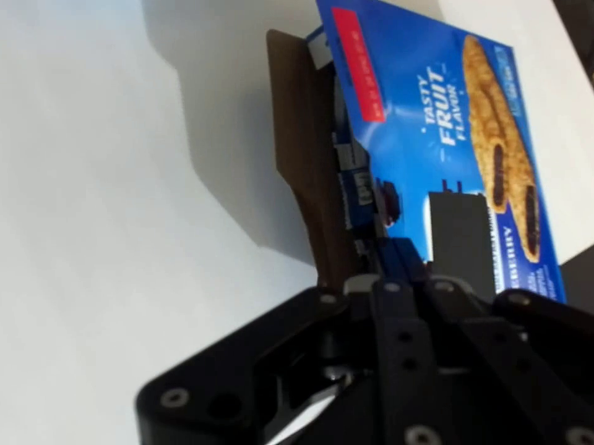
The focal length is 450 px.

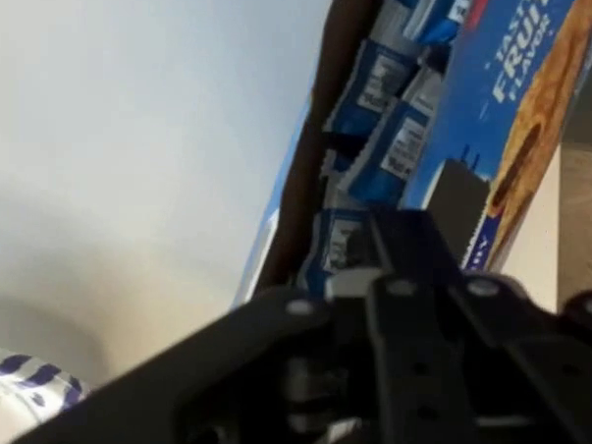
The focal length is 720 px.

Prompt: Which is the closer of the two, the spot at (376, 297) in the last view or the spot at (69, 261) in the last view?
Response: the spot at (376, 297) in the last view

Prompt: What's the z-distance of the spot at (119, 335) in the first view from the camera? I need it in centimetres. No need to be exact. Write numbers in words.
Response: twenty-four centimetres

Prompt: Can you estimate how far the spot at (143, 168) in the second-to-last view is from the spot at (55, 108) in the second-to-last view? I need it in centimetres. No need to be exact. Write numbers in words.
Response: five centimetres

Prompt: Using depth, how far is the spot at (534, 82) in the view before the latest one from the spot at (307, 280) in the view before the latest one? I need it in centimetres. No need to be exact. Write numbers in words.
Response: twenty-three centimetres

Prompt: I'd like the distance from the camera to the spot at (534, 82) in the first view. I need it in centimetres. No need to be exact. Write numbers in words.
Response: thirty-four centimetres

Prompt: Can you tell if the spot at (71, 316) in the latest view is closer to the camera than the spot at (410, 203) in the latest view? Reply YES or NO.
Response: NO

